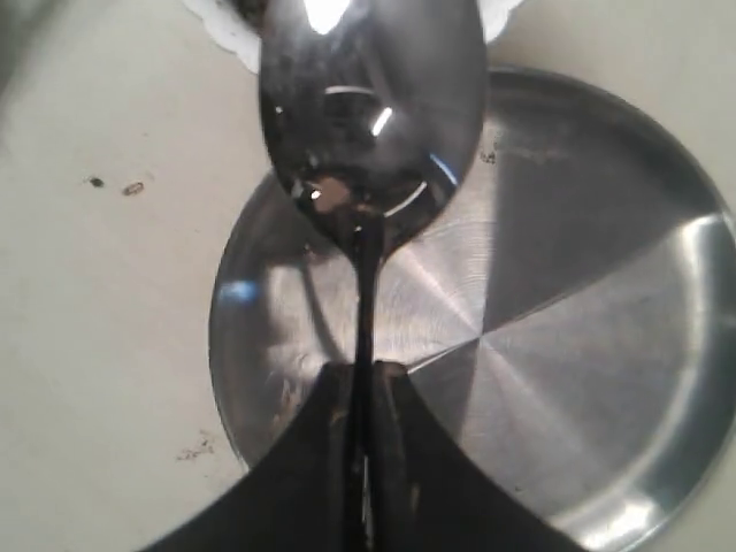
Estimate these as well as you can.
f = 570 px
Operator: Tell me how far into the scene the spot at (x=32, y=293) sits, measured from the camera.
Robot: 27.3 cm
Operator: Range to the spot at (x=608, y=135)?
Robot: 25.8 cm
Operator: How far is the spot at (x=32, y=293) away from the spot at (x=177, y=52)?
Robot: 13.4 cm
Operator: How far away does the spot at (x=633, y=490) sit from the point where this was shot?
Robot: 29.4 cm
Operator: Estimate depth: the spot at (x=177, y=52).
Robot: 26.3 cm
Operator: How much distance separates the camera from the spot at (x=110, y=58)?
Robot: 26.2 cm
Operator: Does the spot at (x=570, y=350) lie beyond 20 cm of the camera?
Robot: yep
